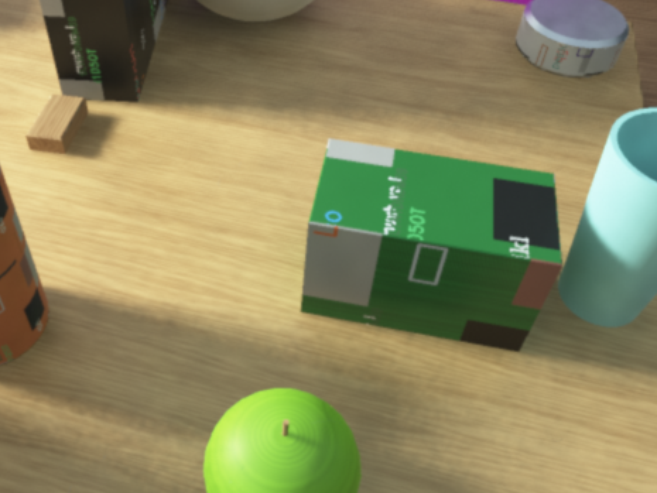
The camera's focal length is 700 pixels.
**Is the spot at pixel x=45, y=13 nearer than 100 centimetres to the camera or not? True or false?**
true

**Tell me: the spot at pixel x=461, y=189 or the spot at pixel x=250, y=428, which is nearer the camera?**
spot at pixel x=250, y=428

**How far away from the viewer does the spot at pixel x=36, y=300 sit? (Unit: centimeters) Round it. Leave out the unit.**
37

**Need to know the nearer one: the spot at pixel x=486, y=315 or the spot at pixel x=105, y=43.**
spot at pixel x=486, y=315

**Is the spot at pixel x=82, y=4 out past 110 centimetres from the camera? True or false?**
false

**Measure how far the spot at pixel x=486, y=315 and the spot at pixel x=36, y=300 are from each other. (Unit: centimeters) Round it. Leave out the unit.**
24

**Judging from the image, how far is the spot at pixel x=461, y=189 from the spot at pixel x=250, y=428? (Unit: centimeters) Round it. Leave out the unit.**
17

